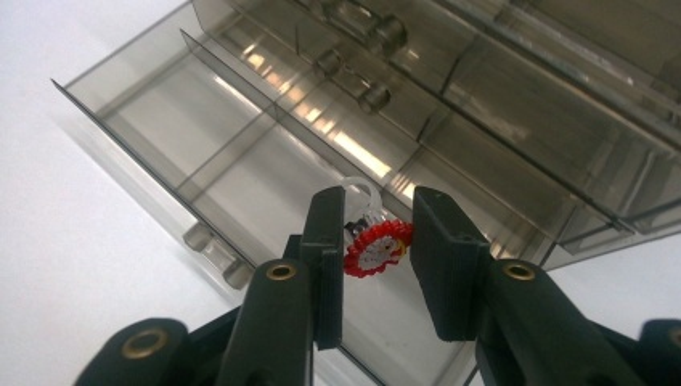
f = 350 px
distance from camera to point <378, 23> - 0.112m
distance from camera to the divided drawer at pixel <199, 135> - 0.189m
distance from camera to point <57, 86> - 0.187m
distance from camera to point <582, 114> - 0.094m
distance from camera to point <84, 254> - 0.162m
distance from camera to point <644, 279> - 0.177m
